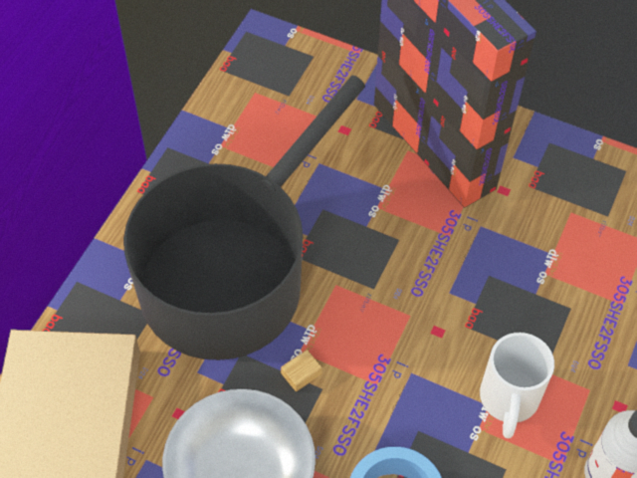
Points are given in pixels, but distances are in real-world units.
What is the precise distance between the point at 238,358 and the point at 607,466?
0.43 m

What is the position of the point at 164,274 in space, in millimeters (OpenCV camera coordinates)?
(-185, 43, 1372)

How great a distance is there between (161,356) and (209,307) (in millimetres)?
82

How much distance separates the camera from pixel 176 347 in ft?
4.30

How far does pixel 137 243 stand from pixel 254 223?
0.510 feet

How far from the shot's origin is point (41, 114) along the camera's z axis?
1.68 meters

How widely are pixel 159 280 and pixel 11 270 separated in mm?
499

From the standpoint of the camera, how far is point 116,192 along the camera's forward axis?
203.9 centimetres

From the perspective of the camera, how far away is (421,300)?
1.36 metres

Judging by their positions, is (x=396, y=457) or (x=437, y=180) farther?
(x=437, y=180)

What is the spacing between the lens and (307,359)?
129.7cm

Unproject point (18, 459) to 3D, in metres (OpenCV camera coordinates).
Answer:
(-0.317, 0.233, 1.204)

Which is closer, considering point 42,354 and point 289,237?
point 42,354

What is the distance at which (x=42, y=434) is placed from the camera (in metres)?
1.22

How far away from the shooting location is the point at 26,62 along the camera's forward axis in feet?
5.19

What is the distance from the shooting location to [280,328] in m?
1.32
